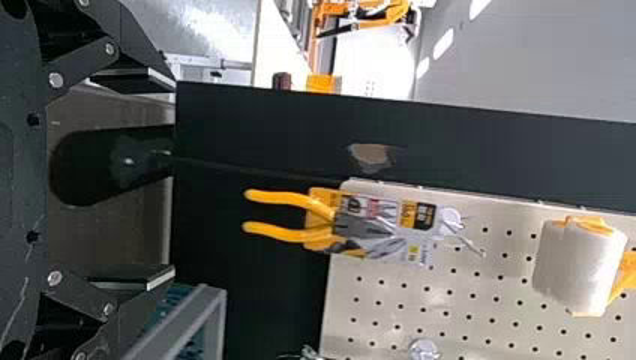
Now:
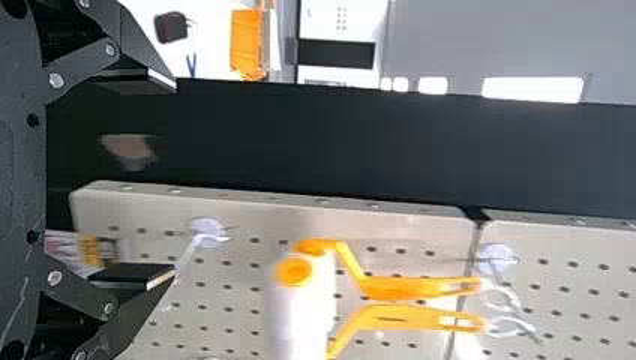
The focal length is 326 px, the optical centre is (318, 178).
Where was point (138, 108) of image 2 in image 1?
[386, 124]
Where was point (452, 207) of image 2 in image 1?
out of view
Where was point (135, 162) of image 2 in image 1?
[372, 167]
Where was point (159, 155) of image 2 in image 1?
[393, 162]
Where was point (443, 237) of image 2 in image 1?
out of view
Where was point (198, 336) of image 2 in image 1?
[416, 317]
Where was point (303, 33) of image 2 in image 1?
hidden
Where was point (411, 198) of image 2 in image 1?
[604, 206]
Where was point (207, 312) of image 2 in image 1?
[430, 293]
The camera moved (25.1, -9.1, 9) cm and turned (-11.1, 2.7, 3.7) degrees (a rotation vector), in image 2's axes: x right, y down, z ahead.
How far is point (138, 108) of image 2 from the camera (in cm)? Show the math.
In image 1: (386, 124)
Lens distortion: small
Without the rotation = (386, 124) rotated by (11.1, -2.7, -3.7) degrees = (367, 53)
Shift in x = 367 − 138 = 229 px
Pixels from centre = 367 − 318 = 49 px
Depth = (focal length × move right − pixels from centre × move ahead) ÷ shift = (326 × 25.1 − 49 × 9) ÷ 229 = (8182.6 − 441) ÷ 229 = 7741.6 ÷ 229 = 33.8 cm
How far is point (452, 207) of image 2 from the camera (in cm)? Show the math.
In image 1: out of view, so can't triangulate
Depth ≈ 32.9 cm
